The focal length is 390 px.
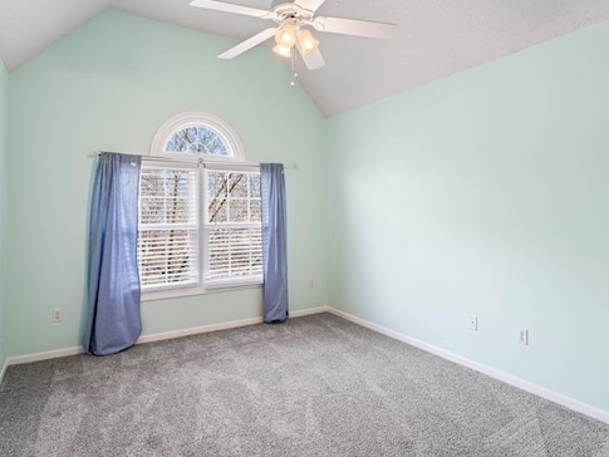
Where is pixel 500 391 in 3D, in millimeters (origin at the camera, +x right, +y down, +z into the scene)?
(1447, 1199, 2917)

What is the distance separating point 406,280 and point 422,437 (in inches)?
72.5

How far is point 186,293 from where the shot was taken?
4160mm

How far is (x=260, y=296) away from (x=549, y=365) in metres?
2.91

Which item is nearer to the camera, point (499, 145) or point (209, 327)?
point (499, 145)

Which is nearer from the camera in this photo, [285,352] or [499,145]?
[499,145]

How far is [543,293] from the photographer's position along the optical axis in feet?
9.40

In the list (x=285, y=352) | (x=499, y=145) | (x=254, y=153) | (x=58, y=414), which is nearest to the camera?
(x=58, y=414)

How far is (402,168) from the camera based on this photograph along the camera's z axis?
399cm

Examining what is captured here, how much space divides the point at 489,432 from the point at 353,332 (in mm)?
2003

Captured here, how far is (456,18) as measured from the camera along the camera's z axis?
2.96 meters

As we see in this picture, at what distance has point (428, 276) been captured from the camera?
375 cm

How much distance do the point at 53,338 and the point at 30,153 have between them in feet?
5.56

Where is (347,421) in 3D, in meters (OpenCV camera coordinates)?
(0.27, 1.23, 2.51)

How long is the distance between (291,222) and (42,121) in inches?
109

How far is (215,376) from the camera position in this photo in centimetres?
318

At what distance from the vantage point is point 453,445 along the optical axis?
2.25 m

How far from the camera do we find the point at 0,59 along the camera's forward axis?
9.52ft

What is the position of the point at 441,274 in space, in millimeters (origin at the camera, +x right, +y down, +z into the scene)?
(1270, 422, 3626)

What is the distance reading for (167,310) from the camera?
4.07 meters

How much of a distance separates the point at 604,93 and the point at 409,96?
1688 millimetres

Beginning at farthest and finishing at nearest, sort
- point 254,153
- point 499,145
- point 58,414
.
1. point 254,153
2. point 499,145
3. point 58,414
